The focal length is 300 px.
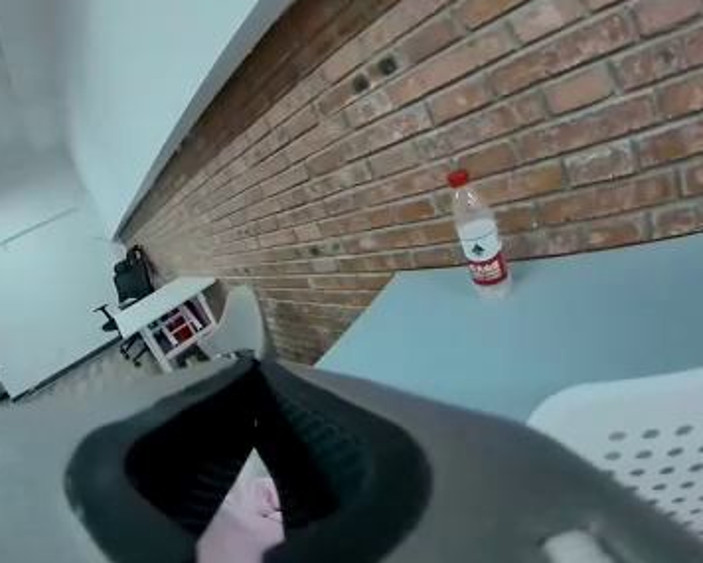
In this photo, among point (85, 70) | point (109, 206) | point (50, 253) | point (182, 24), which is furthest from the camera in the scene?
point (50, 253)

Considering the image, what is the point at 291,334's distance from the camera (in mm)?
1372

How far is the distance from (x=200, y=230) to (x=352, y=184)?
102.1 centimetres

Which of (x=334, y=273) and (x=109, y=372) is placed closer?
(x=334, y=273)

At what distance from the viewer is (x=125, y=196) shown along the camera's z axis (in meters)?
1.60

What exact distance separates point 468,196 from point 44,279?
446.9cm

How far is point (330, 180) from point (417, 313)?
38.2 cm

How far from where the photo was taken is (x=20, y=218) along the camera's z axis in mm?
2204

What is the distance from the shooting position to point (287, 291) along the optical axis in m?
1.18

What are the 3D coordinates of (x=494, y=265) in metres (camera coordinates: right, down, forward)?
(0.235, -0.019, 0.504)

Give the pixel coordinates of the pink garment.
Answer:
[239,534]

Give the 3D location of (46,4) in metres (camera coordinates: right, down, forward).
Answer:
(-1.967, -1.862, 0.736)

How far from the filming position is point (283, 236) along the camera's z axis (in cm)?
98.9

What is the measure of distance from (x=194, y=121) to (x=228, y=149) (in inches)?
6.24

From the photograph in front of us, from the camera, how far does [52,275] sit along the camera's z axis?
8.465 ft

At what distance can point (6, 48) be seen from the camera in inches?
30.23

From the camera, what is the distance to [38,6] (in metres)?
0.70

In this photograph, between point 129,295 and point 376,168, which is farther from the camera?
point 129,295
